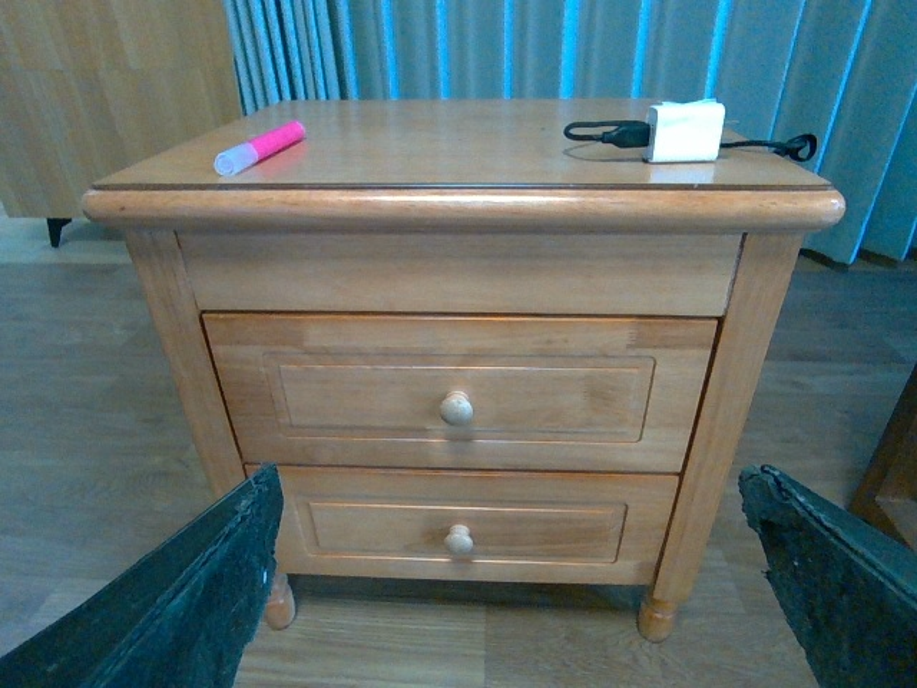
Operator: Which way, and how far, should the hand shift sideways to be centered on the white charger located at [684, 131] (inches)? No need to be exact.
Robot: Right 6 inches.
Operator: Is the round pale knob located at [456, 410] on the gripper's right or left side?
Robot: Left.
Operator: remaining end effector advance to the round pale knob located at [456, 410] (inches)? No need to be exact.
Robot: 11 inches.
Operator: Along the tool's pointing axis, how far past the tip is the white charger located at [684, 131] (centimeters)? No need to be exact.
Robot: 33 centimeters.
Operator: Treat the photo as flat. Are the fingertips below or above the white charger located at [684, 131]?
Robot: Below.
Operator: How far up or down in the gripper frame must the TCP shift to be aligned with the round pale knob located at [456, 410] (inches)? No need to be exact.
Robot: Down 7 inches.
